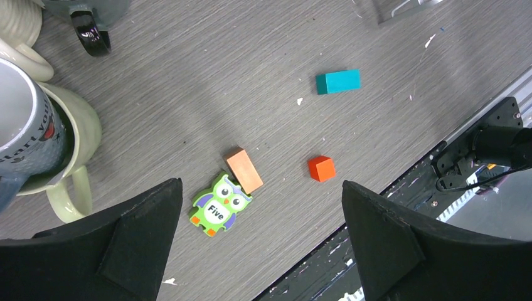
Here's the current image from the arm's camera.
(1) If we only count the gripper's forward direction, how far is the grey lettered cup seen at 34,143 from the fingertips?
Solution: About 1.2 inches
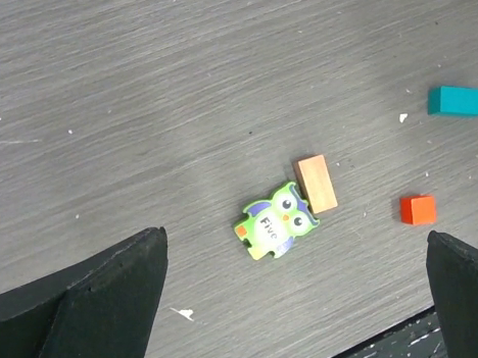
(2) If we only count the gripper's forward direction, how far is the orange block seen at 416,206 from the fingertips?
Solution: About 6.8 inches
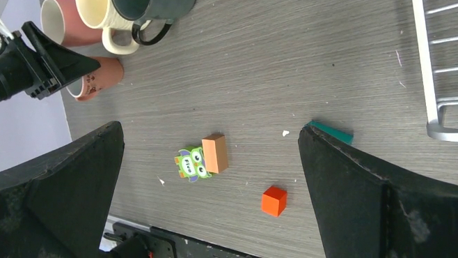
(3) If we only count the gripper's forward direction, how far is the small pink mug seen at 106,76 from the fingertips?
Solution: About 11.2 inches
